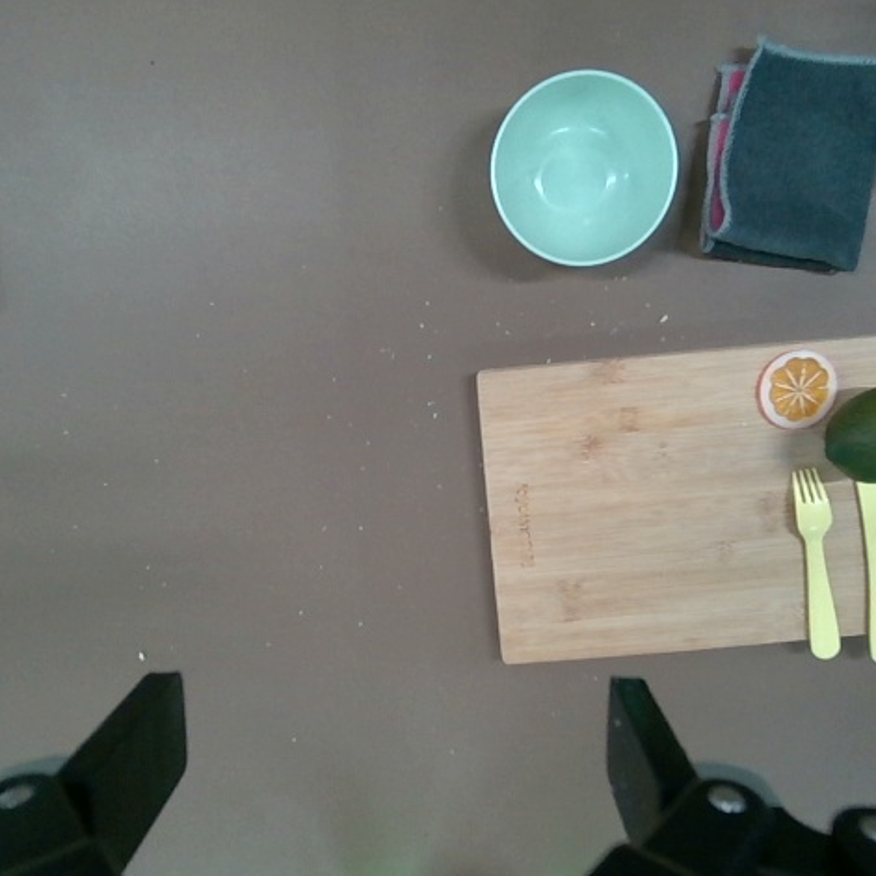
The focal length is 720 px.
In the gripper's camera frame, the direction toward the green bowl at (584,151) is up.
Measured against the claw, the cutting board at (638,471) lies right.
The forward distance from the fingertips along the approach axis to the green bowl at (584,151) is 0.35 metres.
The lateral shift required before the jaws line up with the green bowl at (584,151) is 0.11 metres to the right.
